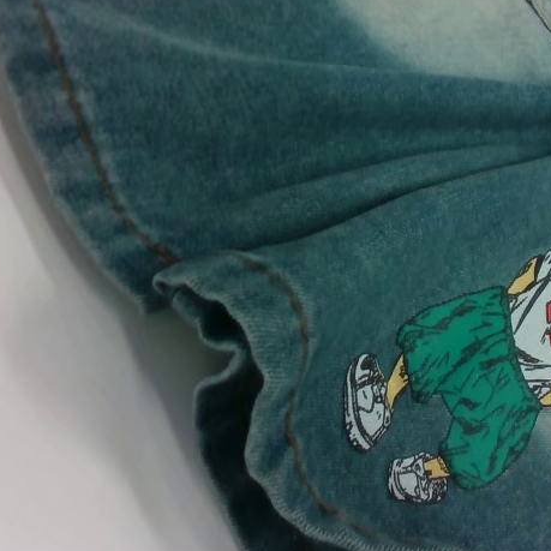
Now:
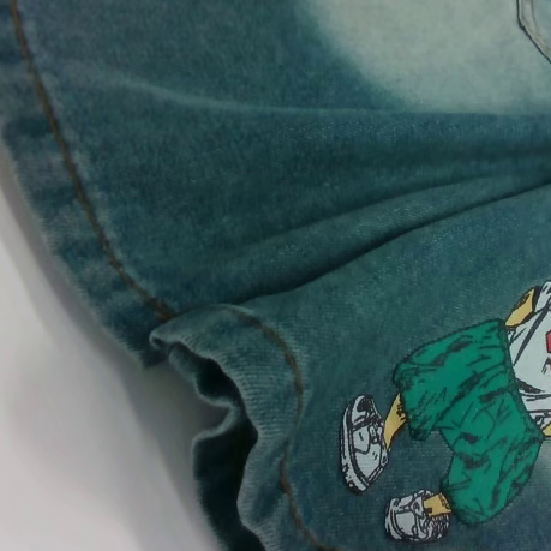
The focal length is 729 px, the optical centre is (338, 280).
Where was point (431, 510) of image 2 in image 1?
[431, 473]
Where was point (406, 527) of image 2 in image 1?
[409, 488]
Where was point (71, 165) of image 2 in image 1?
[76, 104]
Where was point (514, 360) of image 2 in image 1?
[515, 329]
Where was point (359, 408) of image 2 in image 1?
[363, 367]
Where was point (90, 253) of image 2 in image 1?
[92, 196]
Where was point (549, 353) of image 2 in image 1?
[548, 324]
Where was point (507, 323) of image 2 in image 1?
[509, 291]
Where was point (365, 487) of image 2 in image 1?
[369, 446]
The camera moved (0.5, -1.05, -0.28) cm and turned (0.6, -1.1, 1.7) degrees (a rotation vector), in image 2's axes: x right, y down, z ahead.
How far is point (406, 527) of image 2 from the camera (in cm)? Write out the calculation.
In image 1: (409, 488)
Lens distortion: small
With the camera's turn undone = (409, 488) rotated by (-0.6, 1.1, -1.7) degrees = (430, 494)
Shift in y = 494 − 527 = -33 px
Pixels from centre = 494 − 280 = 214 px
Depth = (focal length × move down − pixels from centre × move ahead) ÷ shift = (729 × (-1.05) − 214 × (-0.28)) ÷ (-33) = (-765.45 − (-59.92)) ÷ (-33) = -705.53 ÷ (-33) = 21.4 cm
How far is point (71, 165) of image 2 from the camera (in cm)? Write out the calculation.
In image 1: (76, 104)
Lens distortion: small
With the camera's turn undone = (76, 104) rotated by (-0.6, 1.1, -1.7) degrees = (87, 121)
Shift in y = 121 − 165 = -44 px
Pixels from centre = 121 − 280 = -159 px
Depth = (focal length × move down − pixels from centre × move ahead) ÷ shift = (729 × (-1.05) − (-159) × (-0.28)) ÷ (-44) = (-765.45 − 44.52) ÷ (-44) = -809.97 ÷ (-44) = 18.4 cm
